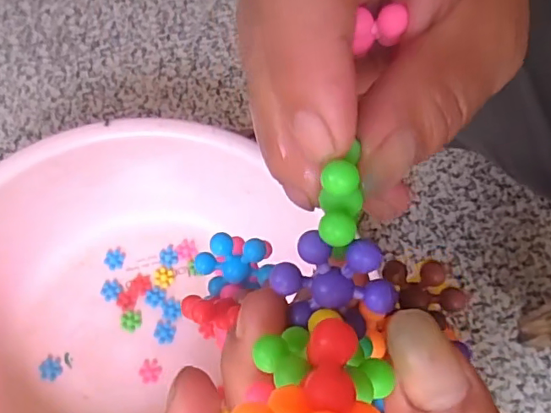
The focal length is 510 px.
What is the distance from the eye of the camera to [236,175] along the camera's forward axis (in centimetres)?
67.3

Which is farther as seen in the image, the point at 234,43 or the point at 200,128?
the point at 234,43

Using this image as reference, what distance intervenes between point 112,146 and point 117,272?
18.4 centimetres

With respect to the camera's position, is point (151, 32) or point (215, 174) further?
point (151, 32)

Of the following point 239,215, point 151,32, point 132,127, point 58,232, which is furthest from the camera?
point 151,32

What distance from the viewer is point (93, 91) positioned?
2.480ft

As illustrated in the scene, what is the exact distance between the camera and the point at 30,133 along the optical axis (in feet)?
2.376

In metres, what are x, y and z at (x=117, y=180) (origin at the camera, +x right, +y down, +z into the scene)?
(-0.196, -0.032, 0.612)

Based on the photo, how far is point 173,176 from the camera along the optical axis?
0.646m

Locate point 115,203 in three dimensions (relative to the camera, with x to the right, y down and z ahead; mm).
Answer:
(-205, -4, 634)

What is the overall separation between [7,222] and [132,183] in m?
0.152

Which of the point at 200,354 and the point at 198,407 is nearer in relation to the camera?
the point at 198,407

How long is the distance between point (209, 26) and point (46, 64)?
0.862 feet

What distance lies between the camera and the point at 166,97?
2.504 ft

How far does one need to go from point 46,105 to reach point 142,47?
17.4cm

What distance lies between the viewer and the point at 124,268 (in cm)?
66.5

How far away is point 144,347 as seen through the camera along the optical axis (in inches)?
25.06

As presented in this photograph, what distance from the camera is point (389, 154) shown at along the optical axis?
4.30 inches

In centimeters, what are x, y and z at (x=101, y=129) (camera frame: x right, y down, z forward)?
(-19.2, -8.5, 54.6)

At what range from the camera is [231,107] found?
77.0cm

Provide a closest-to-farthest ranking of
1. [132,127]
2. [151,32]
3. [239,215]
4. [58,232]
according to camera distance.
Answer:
[132,127] → [58,232] → [239,215] → [151,32]

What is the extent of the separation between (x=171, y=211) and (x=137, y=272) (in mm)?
93

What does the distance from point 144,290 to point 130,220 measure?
9.5 centimetres
